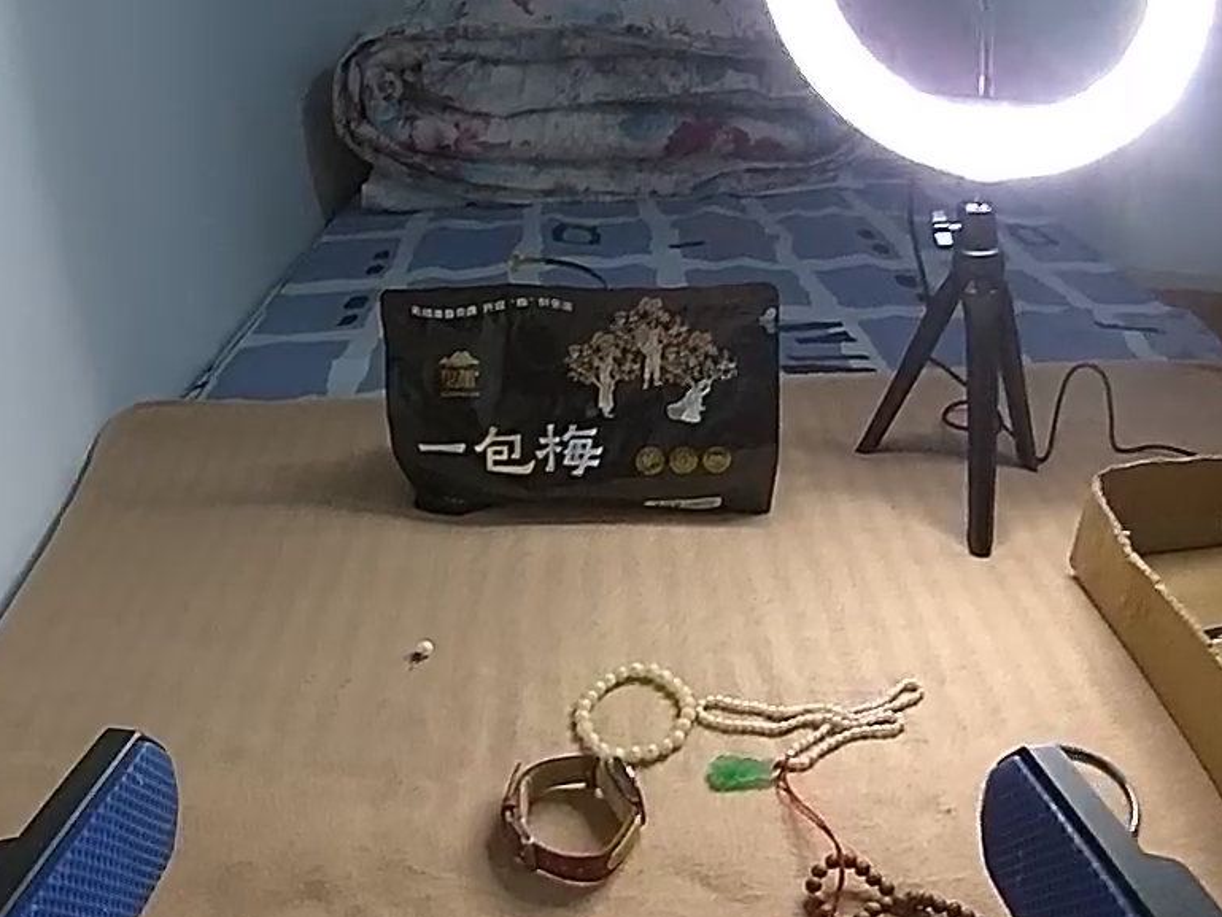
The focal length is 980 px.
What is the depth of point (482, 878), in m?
0.374
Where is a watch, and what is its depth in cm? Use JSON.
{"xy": [576, 817], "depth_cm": 40.2}
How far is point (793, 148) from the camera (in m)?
1.267
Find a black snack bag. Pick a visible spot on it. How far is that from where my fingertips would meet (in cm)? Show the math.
Where the fingertips would meet: at (567, 722), depth ≈ 13.1 cm
Black snack bag: at (587, 404), depth ≈ 57.9 cm
Forward = object depth - fingertip depth = 57.9 - 13.1 = 44.8 cm
Right of the fingertips ≈ 1.1 cm
Down from the fingertips ≈ -7.2 cm
Total distance = √(forward² + right² + down²) = √(44.8² + 1.1² + (-7.2)²) = 45.4 cm
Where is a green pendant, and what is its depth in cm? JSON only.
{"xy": [738, 773], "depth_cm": 41.7}
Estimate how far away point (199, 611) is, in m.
0.534
